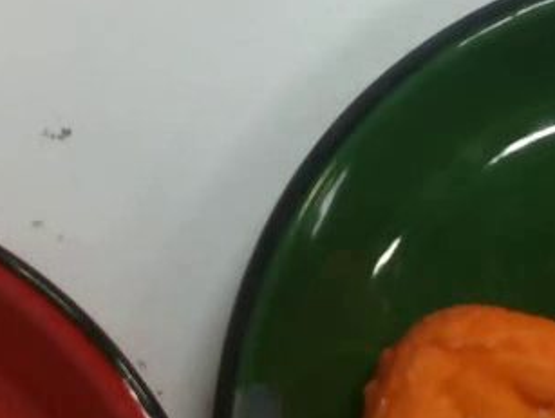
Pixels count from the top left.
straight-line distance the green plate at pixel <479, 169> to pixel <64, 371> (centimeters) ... 11
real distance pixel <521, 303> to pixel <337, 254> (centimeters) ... 5
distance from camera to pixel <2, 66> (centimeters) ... 30
